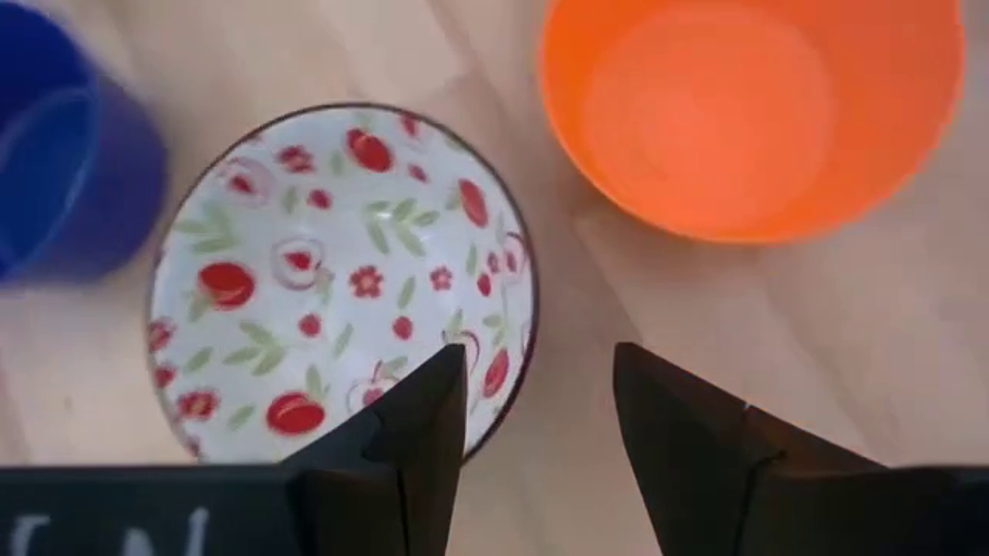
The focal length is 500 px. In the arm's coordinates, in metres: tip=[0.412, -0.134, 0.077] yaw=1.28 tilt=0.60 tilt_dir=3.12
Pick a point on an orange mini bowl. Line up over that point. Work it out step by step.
Orange mini bowl: pixel (750, 113)
Where the gripper would land: (565, 382)
Offset right in the picture ≈ 0.073 m
Offset up in the picture ≈ 0.100 m
Picture right, in the arm's axes = (cos(yaw), sin(yaw)) = (cos(1.28), sin(1.28)) = (0.287, 0.958)
Picture up, in the arm's axes = (-sin(yaw), cos(yaw)) = (-0.958, 0.287)
Move = offset right × picture right + offset up × picture up = 0.073 × (0.287, 0.958) + 0.100 × (-0.958, 0.287) = (-0.075, 0.099) m
New position = tip + move = (0.412, -0.134) + (-0.075, 0.099) = (0.337, -0.035) m
Length of the move = √((-0.075)² + 0.099²) = 0.124 m
Already lined up (within 0.02 m)? 0.124 ≥ 0.02, so no
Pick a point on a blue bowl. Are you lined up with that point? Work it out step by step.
Blue bowl: pixel (53, 176)
Where the gripper would land: (565, 382)
Offset right in the picture ≈ -0.234 m
Offset up in the picture ≈ 0.094 m
Picture right, in the arm's axes = (cos(yaw), sin(yaw)) = (cos(1.28), sin(1.28)) = (0.287, 0.958)
Picture up, in the arm's axes = (-sin(yaw), cos(yaw)) = (-0.958, 0.287)
Move = offset right × picture right + offset up × picture up = -0.234 × (0.287, 0.958) + 0.094 × (-0.958, 0.287) = (-0.157, -0.197) m
New position = tip + move = (0.412, -0.134) + (-0.157, -0.197) = (0.255, -0.331) m
Length of the move = √((-0.157)² + (-0.197)²) = 0.252 m
Lined up (within 0.02 m)? 0.252 ≥ 0.02, so no
